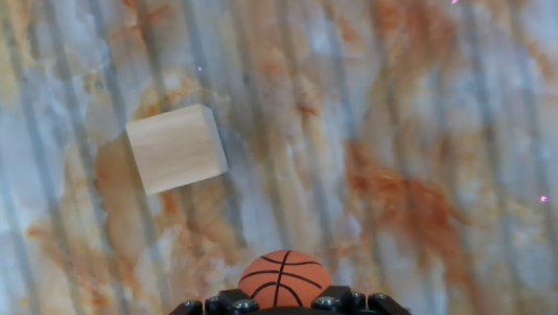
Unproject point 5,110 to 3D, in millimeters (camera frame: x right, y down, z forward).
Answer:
(-249, -43, 438)

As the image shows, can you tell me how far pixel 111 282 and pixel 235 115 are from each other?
0.638ft

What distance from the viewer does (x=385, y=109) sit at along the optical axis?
0.429 metres

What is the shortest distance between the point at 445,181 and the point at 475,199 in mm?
32

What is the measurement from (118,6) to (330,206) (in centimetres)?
26.2

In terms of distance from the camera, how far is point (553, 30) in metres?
0.422

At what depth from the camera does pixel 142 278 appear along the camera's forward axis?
44.2cm

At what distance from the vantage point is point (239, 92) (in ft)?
1.417

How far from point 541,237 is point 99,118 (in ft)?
1.379

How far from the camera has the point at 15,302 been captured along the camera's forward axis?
0.446 m

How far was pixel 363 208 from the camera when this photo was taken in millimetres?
434

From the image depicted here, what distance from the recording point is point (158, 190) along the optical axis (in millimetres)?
378

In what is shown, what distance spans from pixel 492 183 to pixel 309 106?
0.597 ft

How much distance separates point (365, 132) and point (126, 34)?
0.232m

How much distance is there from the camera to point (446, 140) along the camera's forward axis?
429mm

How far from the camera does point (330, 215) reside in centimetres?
43.5

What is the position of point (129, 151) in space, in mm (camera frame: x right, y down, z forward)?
(-138, -6, 437)

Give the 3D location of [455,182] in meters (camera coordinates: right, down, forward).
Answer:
(0.162, 0.023, 0.431)
